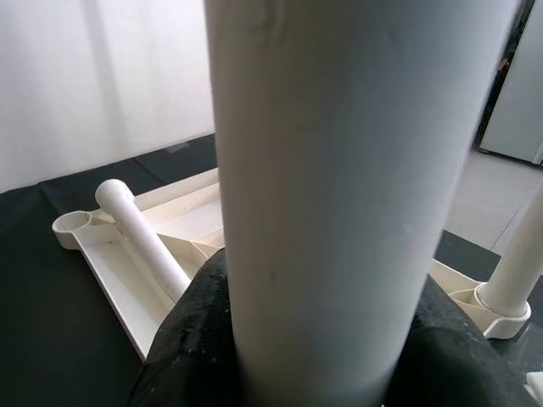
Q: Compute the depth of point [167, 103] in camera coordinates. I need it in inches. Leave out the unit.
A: 31.0
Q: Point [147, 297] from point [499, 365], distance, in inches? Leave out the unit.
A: 15.7
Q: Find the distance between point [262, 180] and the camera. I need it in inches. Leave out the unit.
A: 2.1
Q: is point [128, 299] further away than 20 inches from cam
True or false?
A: false
